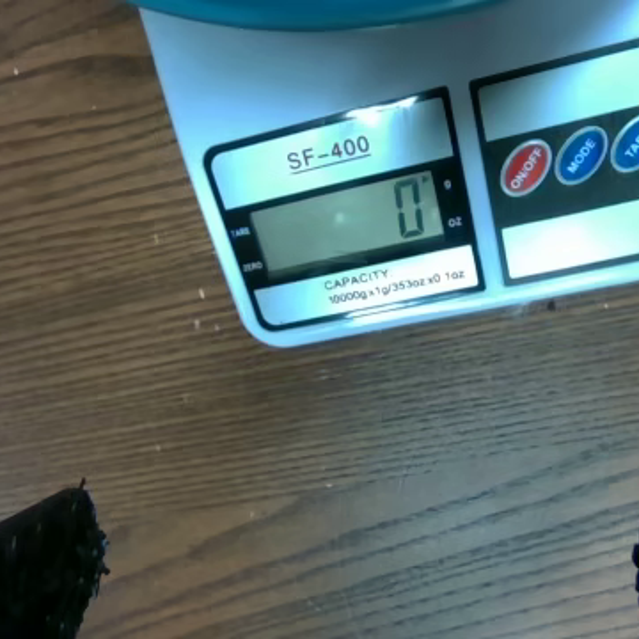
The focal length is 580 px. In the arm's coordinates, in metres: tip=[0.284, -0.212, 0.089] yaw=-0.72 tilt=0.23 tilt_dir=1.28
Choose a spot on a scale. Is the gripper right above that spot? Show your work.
Scale: pixel (489, 196)
Where the gripper would land: (410, 351)
Offset right in the image ≈ 0.022 m
Offset up in the image ≈ 0.051 m
Image right, in the arm's axes = (cos(yaw), sin(yaw)) = (cos(-0.72), sin(-0.72)) = (0.752, -0.659)
Image up, in the arm's axes = (-sin(yaw), cos(yaw)) = (0.659, 0.752)
Move = offset right * image right + offset up * image up = 0.022 * (0.752, -0.659) + 0.051 * (0.659, 0.752) = (0.050, 0.024) m
New position = tip + move = (0.284, -0.212) + (0.050, 0.024) = (0.334, -0.188) m
Length of the move = sqrt(0.050^2 + 0.024^2) = 0.055 m
Lined up (within 0.02 m)? 0.055 >= 0.02, so no
